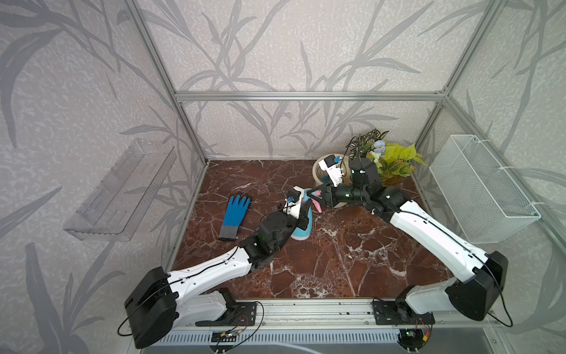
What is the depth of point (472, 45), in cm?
79.9
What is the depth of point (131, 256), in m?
0.75
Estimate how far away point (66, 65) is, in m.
0.54
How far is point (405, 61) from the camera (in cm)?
87.8
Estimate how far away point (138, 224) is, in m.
0.62
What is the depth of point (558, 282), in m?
0.57
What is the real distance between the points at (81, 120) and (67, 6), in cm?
27.5
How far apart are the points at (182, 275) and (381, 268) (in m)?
0.72
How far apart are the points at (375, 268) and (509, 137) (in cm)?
63.4
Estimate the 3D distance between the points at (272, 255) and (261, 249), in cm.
3.4
